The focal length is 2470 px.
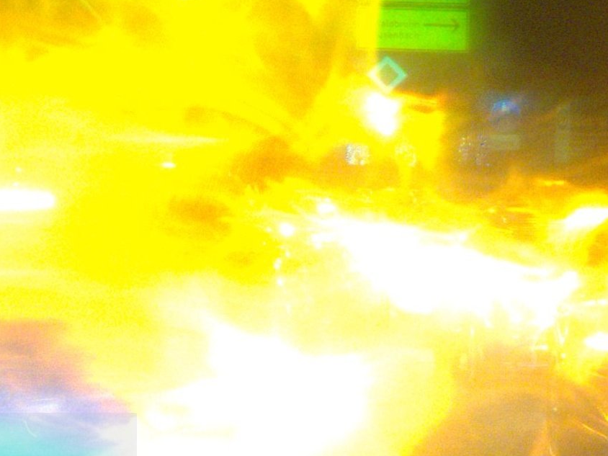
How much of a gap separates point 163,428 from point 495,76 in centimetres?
4467

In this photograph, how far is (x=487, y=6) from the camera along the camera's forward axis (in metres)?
50.0

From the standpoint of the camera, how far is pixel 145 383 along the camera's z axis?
5.66 m

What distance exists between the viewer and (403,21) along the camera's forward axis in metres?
49.8

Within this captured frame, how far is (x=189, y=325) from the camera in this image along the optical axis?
5.65m

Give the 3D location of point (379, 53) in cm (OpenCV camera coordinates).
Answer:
(152, -349, 4995)

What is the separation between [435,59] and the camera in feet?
164

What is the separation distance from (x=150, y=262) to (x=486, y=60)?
44632 mm

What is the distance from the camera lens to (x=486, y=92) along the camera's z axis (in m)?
50.0

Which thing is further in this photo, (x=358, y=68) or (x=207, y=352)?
(x=358, y=68)

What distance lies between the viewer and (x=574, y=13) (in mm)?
49720

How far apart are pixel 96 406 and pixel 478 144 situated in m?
40.8

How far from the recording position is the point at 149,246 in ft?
19.0

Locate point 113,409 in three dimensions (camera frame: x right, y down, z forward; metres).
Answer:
(-0.44, 0.41, 5.64)

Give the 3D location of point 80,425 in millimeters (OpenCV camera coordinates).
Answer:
(-514, 450, 5652)

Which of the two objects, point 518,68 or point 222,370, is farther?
point 518,68

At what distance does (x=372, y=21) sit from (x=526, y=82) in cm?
488

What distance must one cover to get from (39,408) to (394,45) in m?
44.5

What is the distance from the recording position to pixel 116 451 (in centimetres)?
565

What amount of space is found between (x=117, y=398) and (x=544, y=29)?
147 feet

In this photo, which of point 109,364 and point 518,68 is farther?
point 518,68
